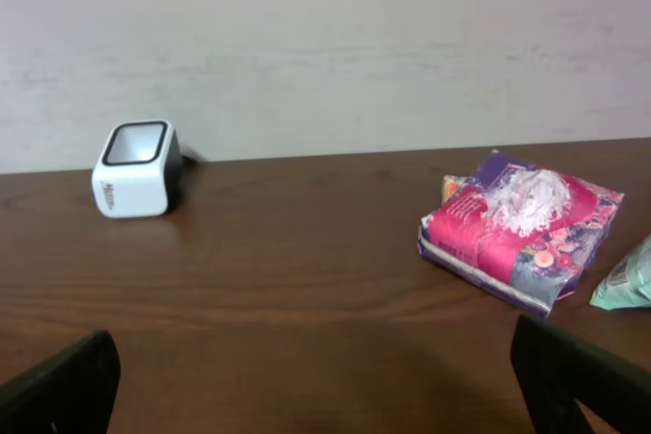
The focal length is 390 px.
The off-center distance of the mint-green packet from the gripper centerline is 25.6 cm to the right.
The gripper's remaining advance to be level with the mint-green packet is 17.2 cm.
